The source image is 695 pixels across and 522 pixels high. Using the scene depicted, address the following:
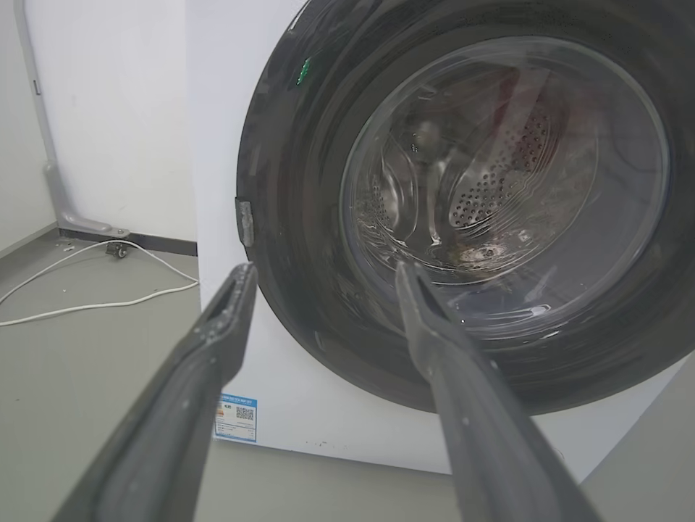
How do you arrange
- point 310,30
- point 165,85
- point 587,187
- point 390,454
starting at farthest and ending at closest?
1. point 165,85
2. point 390,454
3. point 587,187
4. point 310,30

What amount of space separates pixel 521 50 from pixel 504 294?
27.6 centimetres

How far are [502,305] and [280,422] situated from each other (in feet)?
1.244

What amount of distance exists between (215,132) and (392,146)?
184mm

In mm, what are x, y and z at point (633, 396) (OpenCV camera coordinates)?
(388, 184, 484)

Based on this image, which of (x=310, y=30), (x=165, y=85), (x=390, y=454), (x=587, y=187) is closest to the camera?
(x=310, y=30)

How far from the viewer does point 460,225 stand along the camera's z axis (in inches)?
17.52

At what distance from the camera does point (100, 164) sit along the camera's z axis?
99.4 cm

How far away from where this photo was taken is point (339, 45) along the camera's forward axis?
28.0cm

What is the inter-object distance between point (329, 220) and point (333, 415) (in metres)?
0.329

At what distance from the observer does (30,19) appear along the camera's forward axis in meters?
0.794

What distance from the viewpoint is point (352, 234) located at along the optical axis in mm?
400

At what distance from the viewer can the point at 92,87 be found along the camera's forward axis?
87.5cm

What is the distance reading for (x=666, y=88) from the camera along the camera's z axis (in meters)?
0.274

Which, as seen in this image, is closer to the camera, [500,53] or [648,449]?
[500,53]

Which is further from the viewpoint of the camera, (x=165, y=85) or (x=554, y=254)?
(x=165, y=85)

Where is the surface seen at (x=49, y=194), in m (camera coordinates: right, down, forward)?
(-0.891, -0.198, 1.007)

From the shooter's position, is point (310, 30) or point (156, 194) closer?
point (310, 30)

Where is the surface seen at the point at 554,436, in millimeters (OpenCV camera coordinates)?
(301, 255, 525)

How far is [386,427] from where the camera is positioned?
0.553 meters

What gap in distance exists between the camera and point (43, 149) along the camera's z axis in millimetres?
945

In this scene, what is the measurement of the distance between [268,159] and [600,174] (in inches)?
13.20

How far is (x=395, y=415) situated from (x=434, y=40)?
1.576 ft
